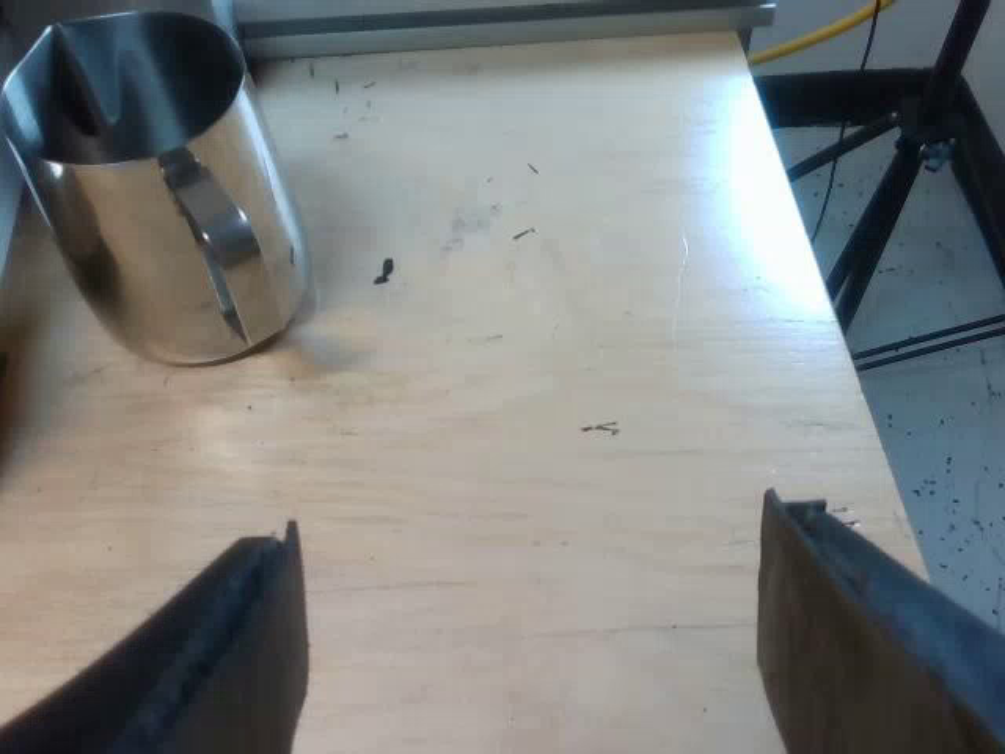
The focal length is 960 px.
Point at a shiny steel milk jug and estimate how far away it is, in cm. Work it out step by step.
Position in the image: (157, 190)
Edge pixels: (48, 224), (271, 148)
Size in the image = √((271 − 48)² + (224 − 148)²) = 236 px
Physical size ≈ 7.0 cm
Distance from the camera = focal length × physical size ÷ size in the image = 960 × 7.0 ÷ 236 = 28.5 cm
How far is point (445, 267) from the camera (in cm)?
36.7
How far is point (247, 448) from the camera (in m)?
0.321
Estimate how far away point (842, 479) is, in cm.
30.6
